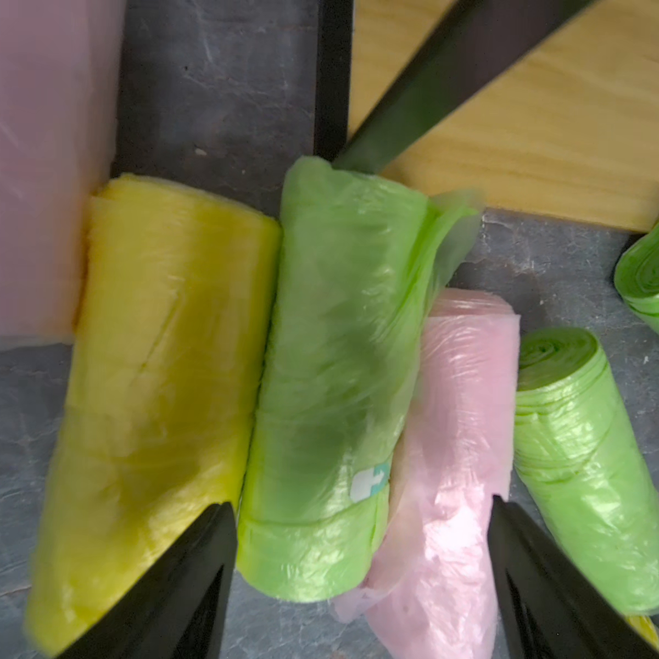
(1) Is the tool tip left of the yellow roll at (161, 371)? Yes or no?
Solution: No.
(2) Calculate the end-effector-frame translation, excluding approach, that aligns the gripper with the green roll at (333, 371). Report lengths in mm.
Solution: Left 7 mm / up 23 mm.
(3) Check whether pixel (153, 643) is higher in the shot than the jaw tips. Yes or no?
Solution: No.
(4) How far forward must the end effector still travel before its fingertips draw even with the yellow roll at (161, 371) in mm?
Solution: 23 mm.
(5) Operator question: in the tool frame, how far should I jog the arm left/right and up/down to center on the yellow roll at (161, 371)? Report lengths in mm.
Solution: Left 54 mm / up 30 mm.
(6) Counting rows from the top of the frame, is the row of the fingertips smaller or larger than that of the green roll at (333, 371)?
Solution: Larger.
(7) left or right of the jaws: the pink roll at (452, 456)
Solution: Right.
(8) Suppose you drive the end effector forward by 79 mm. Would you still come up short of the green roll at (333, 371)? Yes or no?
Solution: No.
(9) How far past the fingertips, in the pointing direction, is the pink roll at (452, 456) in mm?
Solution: 37 mm.
